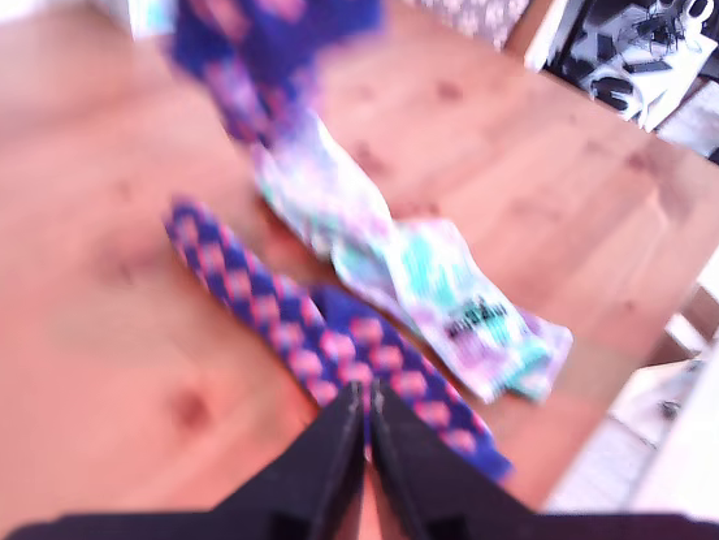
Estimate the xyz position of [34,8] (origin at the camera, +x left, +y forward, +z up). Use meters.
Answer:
(0.372, 0.668, 0.299)

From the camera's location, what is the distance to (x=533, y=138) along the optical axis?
676 millimetres

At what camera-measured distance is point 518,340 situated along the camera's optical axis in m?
0.45

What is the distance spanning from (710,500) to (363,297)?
0.894 feet

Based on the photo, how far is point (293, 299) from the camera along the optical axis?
42.1cm

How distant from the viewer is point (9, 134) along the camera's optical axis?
0.52 metres

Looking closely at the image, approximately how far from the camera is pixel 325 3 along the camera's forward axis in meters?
0.28

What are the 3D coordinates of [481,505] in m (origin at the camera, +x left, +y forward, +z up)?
(-0.017, 0.080, -0.032)

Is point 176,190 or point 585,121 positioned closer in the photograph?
point 176,190

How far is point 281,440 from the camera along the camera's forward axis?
0.38m

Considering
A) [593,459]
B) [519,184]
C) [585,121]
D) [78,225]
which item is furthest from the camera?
[585,121]

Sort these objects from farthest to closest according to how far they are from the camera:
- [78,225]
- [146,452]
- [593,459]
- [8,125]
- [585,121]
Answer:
[585,121] > [8,125] > [78,225] > [593,459] > [146,452]

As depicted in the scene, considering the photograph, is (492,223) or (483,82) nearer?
(492,223)

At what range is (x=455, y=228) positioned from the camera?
0.55 m

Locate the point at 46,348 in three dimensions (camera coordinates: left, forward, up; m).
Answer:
(0.208, 0.388, -0.052)

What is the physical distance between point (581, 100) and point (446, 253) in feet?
1.35

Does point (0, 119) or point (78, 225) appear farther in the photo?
point (0, 119)

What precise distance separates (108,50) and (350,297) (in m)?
0.41

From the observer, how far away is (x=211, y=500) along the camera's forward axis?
1.129 ft

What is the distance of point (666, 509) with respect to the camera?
0.39 meters

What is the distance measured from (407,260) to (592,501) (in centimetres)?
20.8

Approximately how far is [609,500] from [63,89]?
23.30 inches

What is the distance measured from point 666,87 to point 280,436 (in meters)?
1.84
